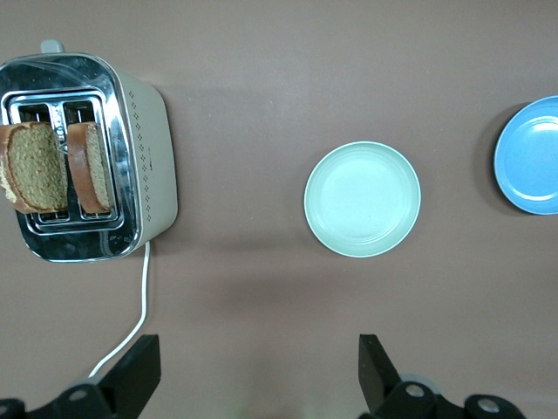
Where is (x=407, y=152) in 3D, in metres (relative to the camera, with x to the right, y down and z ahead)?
(0.218, -0.106, 0.585)

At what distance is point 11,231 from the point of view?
602 millimetres

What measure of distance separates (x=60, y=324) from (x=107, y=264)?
153 millimetres

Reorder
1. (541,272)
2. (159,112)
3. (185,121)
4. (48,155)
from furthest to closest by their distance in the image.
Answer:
1. (541,272)
2. (185,121)
3. (159,112)
4. (48,155)

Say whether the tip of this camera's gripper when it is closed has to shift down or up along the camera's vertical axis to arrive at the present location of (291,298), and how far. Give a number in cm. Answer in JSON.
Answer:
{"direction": "down", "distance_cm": 9.7}

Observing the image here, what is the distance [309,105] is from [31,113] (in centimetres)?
39.4

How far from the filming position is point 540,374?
0.66 meters

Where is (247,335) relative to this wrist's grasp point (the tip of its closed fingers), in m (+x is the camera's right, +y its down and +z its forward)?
(-0.056, 0.170, 0.475)

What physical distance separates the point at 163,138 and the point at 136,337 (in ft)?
1.25

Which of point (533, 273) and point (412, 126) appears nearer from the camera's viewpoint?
point (412, 126)

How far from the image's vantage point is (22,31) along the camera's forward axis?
547mm

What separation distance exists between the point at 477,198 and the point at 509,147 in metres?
0.10

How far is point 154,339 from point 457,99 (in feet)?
1.98

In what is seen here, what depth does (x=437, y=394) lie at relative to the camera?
0.10 m

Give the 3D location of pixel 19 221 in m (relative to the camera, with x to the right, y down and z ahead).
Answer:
(-0.320, 0.010, 0.408)

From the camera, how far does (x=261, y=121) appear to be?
57.4 centimetres

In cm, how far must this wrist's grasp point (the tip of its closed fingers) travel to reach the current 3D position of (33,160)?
37.6

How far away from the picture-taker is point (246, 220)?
60.3 centimetres

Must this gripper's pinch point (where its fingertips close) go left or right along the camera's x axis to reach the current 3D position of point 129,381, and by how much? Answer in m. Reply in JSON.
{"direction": "left", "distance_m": 0.045}

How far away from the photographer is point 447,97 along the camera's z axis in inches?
22.42

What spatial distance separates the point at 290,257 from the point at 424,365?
340 mm

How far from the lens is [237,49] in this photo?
55.4 centimetres

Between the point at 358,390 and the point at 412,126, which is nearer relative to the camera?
the point at 412,126

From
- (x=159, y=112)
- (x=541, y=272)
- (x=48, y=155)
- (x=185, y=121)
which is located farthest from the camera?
(x=541, y=272)

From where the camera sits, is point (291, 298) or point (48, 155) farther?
point (291, 298)

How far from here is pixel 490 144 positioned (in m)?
0.58

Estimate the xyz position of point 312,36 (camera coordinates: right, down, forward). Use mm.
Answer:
(50, -291, 552)
